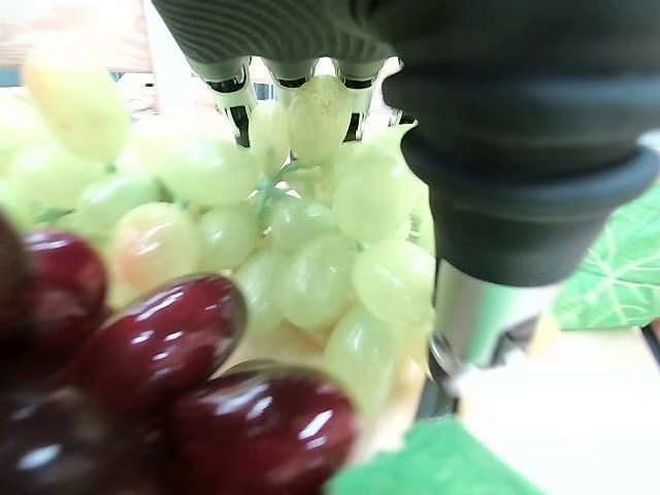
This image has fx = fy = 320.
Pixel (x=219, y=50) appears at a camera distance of 0.09 metres.
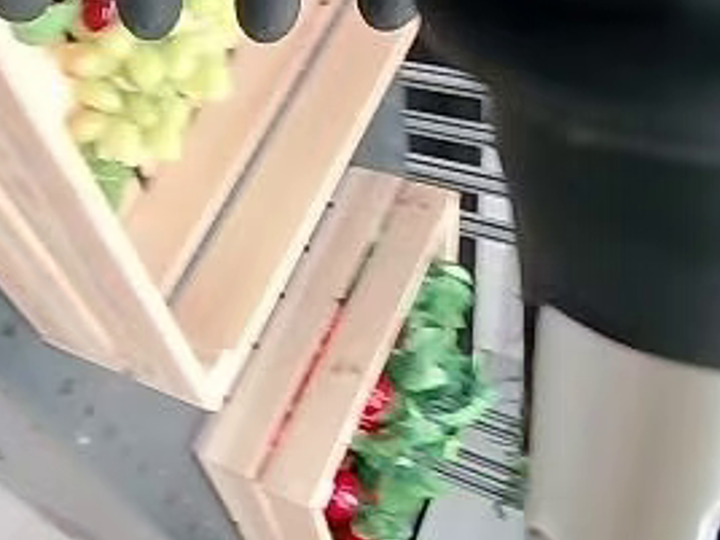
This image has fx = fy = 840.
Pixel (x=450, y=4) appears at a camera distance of 0.07 metres.
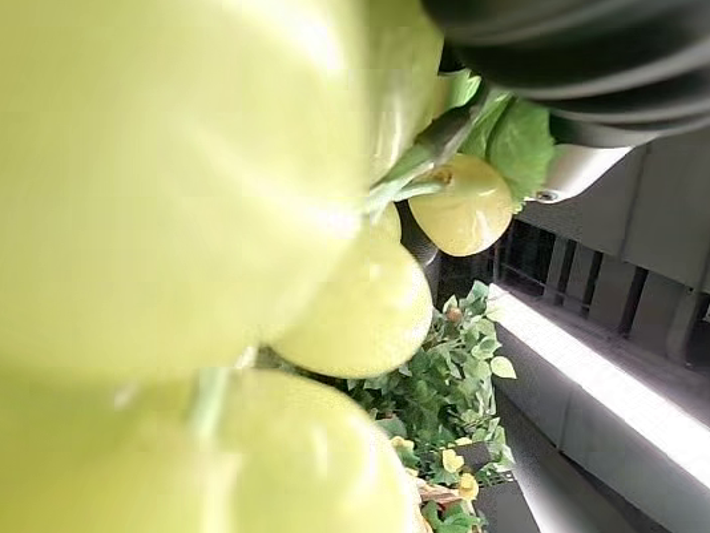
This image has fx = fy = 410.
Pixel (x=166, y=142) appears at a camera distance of 0.06 metres.
